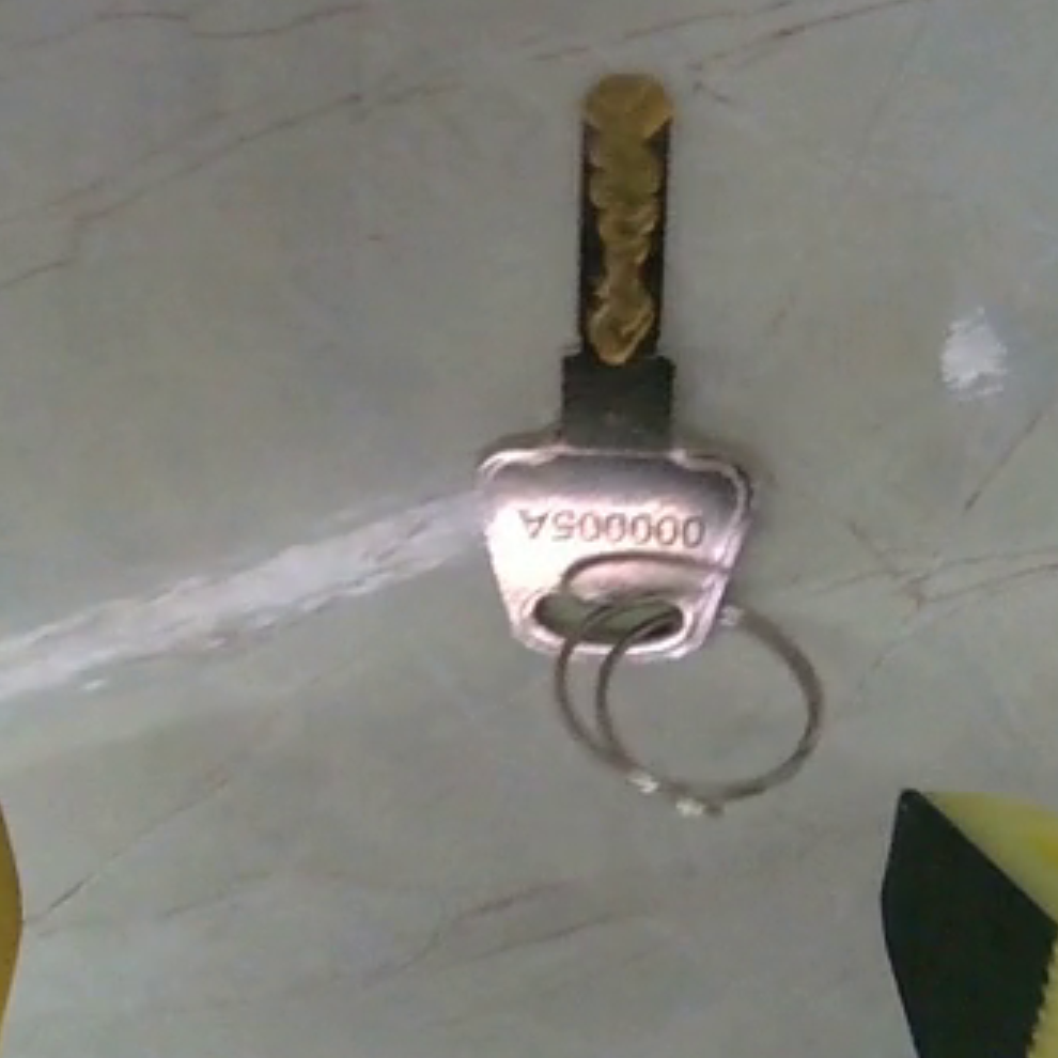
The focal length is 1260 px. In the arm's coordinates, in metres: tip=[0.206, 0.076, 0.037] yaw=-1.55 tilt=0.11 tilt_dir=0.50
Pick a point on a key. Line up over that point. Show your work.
Key: pixel (613, 472)
Where the gripper would land: (463, 644)
Gap right in the picture ≈ 0.013 m
Gap up in the picture ≈ 0.018 m
Picture right, in the arm's axes = (cos(yaw), sin(yaw)) = (cos(-1.55), sin(-1.55)) = (0.021, -1.000)
Picture up, in the arm's axes = (-sin(yaw), cos(yaw)) = (1.000, 0.021)
Move = gap right · picture right + gap up · picture up = 0.013 · (0.021, -1.000) + 0.018 · (1.000, 0.021) = (0.018, -0.013) m
Goal = tip + move = (0.206, 0.076) + (0.018, -0.013) = (0.224, 0.063) m
Distance to move = √(0.018² + (-0.013)²) = 0.022 m
Lined up before the move (within 0.02 m)? 0.022 ≥ 0.02, so no
